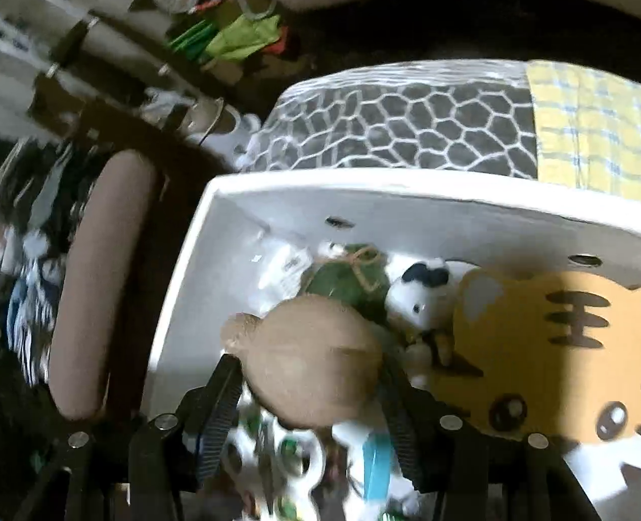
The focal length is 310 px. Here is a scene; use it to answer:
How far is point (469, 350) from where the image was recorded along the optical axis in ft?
0.44

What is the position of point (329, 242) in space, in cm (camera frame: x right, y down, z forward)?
(0.7, -1.3, 22.3)

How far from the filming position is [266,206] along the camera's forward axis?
20.4cm

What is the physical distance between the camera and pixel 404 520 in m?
0.14

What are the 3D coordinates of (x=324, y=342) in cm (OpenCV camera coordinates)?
(0.1, 2.4, 9.2)

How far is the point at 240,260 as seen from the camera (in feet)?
0.76

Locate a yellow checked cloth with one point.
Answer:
[612, 123]

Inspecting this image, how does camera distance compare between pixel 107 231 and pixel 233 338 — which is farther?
pixel 107 231

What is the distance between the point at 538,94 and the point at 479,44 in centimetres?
57.2

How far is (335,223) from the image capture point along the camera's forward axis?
0.656 ft

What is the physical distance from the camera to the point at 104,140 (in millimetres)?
613

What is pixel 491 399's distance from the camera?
0.395ft

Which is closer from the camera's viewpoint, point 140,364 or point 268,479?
point 268,479

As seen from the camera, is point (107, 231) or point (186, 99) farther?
point (186, 99)

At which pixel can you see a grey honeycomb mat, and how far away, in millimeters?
(410, 123), 263 millimeters

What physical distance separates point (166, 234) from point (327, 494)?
766 millimetres

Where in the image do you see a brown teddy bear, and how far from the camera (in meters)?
[309, 361], 0.088 meters

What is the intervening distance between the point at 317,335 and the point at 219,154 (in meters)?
1.02

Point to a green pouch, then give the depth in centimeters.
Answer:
(345, 280), 20.7 centimeters

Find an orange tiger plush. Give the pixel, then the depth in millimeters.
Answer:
(562, 351), 109 millimeters

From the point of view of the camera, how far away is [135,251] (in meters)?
0.68

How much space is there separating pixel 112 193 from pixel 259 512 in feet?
2.43

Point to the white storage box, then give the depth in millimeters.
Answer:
[188,280], 197 millimeters
